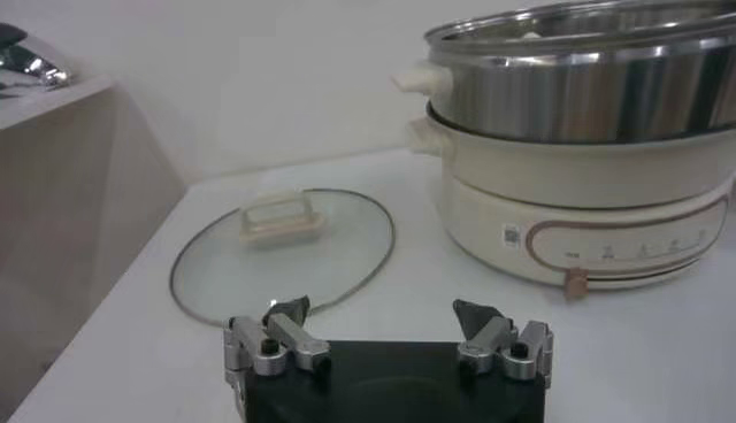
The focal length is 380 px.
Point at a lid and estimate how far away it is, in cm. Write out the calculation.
Pixel: (303, 244)
Edges: (170, 276), (393, 236)
Size in the image = √((393 − 170)² + (276 − 236)²) = 227 px
Actual size ≈ 27.5 cm
Depth = focal length × actual size ÷ size in the image = 380 × 27.5 ÷ 227 = 46.0 cm
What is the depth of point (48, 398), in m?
0.329
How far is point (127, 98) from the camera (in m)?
0.642
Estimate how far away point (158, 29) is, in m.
0.592
